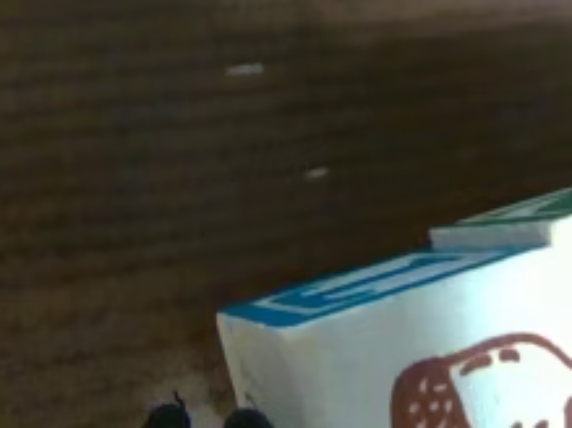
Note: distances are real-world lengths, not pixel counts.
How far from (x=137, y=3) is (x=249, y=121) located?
23mm

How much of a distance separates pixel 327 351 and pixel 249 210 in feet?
0.138

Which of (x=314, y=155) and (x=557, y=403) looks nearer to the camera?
(x=557, y=403)

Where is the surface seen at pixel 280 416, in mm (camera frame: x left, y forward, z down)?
(1, 90, 21)

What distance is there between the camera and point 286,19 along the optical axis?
4.79 inches

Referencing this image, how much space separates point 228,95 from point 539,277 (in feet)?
0.167

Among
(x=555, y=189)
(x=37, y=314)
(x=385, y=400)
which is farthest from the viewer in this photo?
(x=555, y=189)

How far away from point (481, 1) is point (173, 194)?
57 millimetres

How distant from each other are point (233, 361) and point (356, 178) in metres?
0.035

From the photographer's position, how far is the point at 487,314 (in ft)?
0.283

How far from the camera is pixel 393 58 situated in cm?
12.8

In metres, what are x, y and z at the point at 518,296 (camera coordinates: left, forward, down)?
(-0.023, 0.087, 0.008)

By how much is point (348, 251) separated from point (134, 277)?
0.104ft

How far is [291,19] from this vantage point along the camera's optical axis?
0.122 meters

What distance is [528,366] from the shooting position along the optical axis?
8.7cm

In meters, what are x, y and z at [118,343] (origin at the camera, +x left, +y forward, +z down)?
(0.023, 0.114, 0.017)

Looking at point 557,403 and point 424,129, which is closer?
point 557,403

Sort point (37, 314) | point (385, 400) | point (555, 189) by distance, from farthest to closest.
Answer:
1. point (555, 189)
2. point (37, 314)
3. point (385, 400)

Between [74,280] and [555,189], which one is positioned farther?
[555,189]

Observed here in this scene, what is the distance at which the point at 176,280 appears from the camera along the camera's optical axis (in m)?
0.117

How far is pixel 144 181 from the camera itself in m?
0.115

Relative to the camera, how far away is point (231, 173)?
11.9 centimetres

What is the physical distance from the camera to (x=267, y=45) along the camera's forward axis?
0.121 metres
